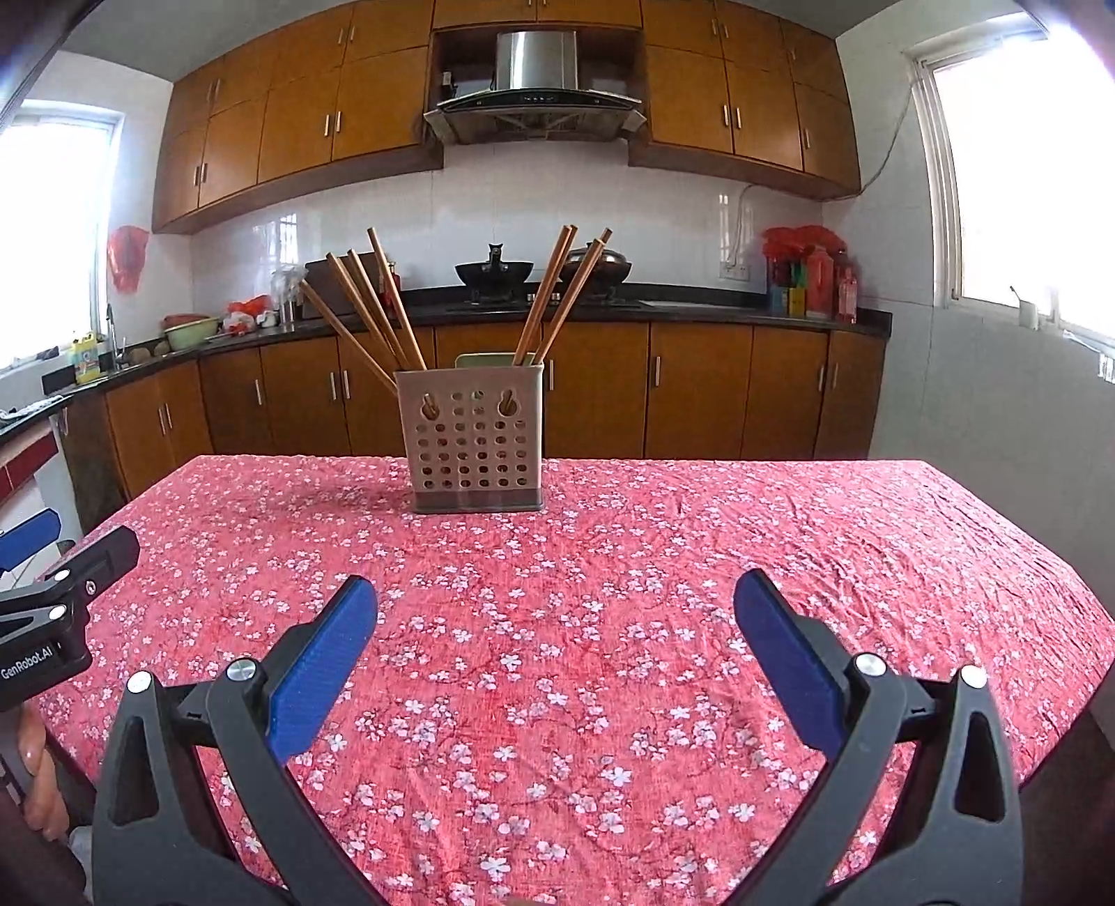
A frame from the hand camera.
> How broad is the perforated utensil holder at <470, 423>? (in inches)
approximately 5.0 inches
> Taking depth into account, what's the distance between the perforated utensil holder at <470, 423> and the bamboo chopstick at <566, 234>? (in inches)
approximately 7.2 inches
